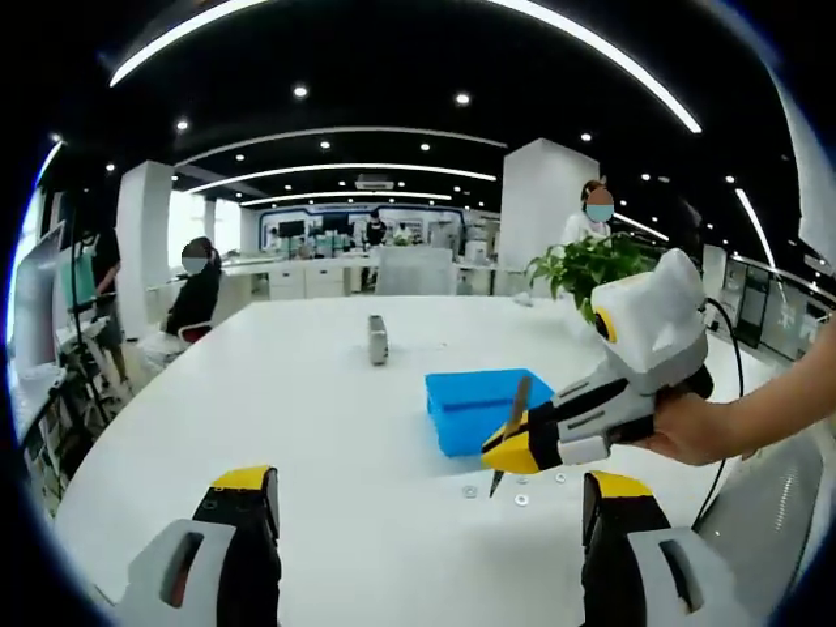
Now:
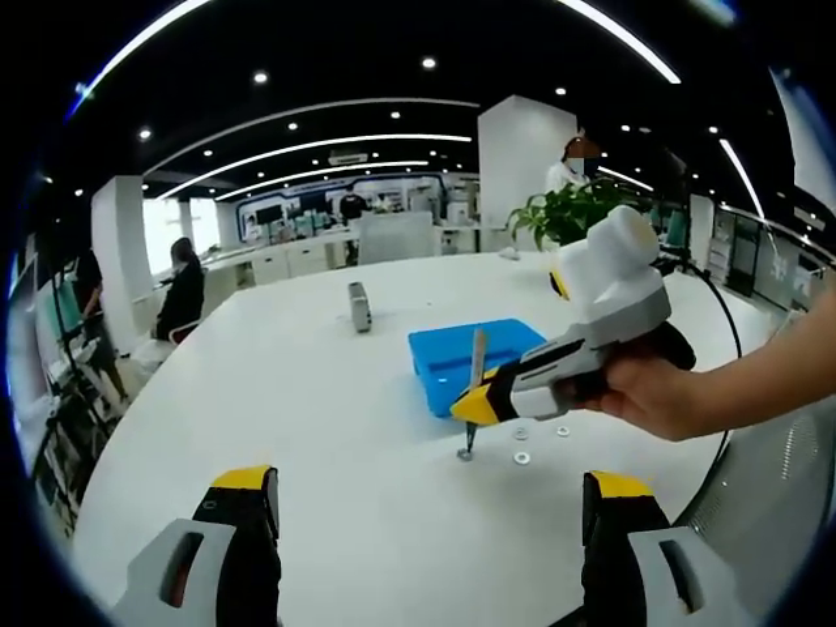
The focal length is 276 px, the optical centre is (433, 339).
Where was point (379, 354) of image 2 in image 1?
[393, 389]
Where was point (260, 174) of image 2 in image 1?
[288, 187]
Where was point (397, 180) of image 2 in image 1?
[419, 212]
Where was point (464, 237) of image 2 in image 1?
[479, 276]
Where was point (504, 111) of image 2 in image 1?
[531, 154]
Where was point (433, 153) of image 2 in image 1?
[457, 189]
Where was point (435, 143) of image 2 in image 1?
[460, 178]
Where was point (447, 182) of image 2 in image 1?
[468, 219]
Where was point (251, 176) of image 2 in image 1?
[278, 188]
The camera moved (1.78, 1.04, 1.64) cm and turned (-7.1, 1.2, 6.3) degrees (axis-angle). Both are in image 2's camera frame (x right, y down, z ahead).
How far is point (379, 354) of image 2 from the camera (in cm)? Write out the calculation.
Match in image 1: (393, 389)
Lens distortion: small
With the camera's turn undone = (393, 389) rotated by (7.1, -1.2, -6.3) degrees = (392, 359)
Disparity in x = 392 - 379 = 13 px
Pixels from centre = 392 - 433 = -41 px
Depth = (focal length · move right - pixels from centre · move ahead) / disparity = (276 · 1.78 - (-41) · 1.64) / 13 = (491.28 - (-67.24)) / 13 = 558.52 / 13 = 43.0 cm
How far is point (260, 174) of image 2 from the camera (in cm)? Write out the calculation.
Match in image 1: (288, 187)
Lens distortion: too large to triangulate
Depth ≈ 406.2 cm
